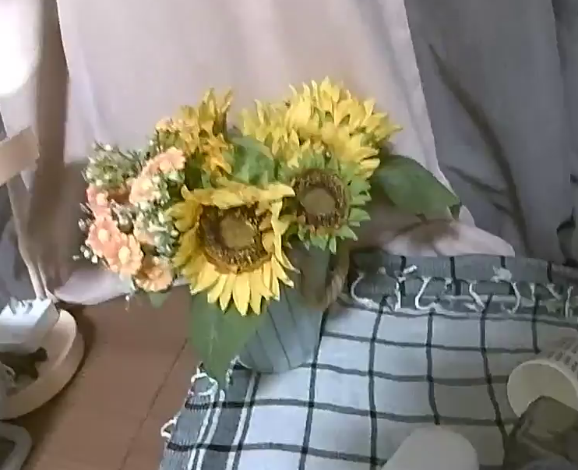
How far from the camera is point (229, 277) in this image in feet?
1.134

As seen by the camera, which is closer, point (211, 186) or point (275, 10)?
point (211, 186)

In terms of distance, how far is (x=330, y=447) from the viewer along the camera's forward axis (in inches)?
15.24

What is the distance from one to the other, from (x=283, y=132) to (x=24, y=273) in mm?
530

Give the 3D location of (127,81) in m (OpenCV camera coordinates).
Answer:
(-0.177, -0.176, 0.489)

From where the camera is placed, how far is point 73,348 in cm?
53.3

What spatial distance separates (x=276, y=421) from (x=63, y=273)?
0.440 meters

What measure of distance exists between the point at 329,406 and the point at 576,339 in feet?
0.830

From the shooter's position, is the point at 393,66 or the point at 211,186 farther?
the point at 393,66

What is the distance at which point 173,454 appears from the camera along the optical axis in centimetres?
40.0

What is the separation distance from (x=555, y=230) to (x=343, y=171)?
1.010 feet

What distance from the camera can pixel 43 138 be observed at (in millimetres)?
592

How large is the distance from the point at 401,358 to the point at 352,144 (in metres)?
0.230

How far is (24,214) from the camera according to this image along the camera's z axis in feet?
1.950

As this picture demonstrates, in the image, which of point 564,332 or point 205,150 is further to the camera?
point 564,332

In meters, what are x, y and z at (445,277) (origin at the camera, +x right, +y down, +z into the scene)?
(0.188, 0.047, 0.553)

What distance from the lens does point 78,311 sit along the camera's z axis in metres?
0.653

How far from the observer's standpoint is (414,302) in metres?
0.549

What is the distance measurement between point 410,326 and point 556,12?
0.383 m

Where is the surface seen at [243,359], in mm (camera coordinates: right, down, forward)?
(-49, 128, 485)

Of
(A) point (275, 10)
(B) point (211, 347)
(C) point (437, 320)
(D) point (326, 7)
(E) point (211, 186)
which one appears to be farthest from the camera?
(C) point (437, 320)

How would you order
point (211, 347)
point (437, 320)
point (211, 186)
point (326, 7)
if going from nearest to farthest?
1. point (211, 186)
2. point (211, 347)
3. point (326, 7)
4. point (437, 320)

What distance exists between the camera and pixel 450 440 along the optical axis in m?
0.311
